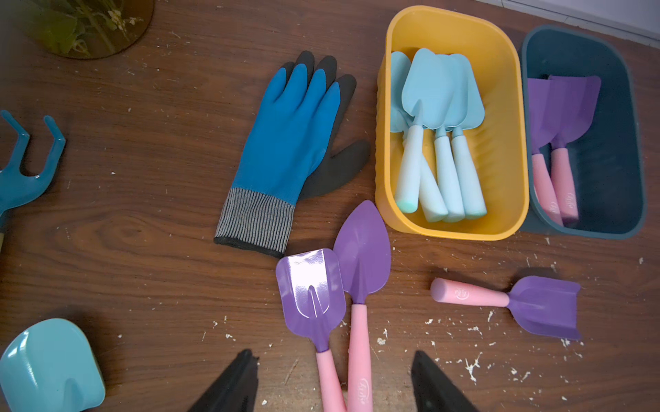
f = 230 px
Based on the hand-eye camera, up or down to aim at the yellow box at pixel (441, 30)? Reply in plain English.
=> In the gripper's camera frame, the direction toward the yellow box is up.
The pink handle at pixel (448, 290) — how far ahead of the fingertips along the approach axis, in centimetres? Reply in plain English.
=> The pink handle at pixel (448, 290) lies ahead of the gripper tips, along the gripper axis, by 13.9 cm.
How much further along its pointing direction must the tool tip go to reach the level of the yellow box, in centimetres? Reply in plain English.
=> Only counting the approach direction, the yellow box is forward of the fingertip plane by 28.6 cm.
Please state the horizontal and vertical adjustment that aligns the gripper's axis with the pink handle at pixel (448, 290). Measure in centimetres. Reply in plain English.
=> To line the gripper up with the pink handle at pixel (448, 290) in its own frame, it should move 13.3 cm right and 9.4 cm down.
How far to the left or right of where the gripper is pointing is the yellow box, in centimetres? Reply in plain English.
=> Taken left-right from the claw, the yellow box is located 13.4 cm right.
